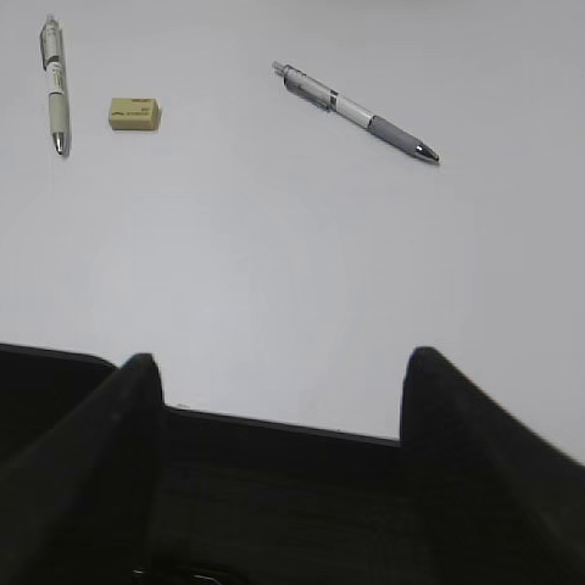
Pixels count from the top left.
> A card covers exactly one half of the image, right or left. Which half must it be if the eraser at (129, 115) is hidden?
left
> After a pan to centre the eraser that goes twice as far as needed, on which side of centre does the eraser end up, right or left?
right
